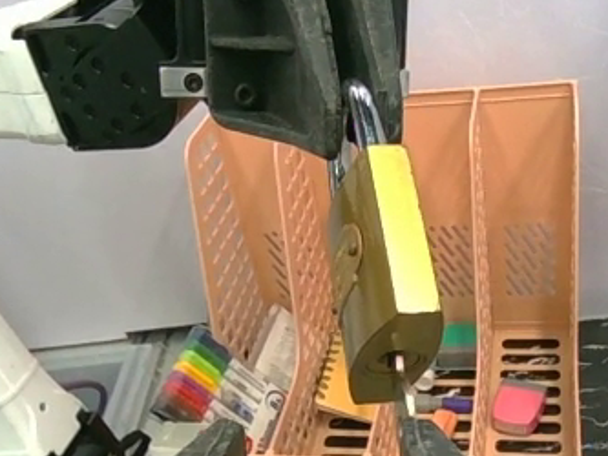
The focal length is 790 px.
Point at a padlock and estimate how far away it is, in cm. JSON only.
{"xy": [386, 269], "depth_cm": 15.2}
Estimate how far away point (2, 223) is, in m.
0.83
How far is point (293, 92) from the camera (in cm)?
20.8
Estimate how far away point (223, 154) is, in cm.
72.3
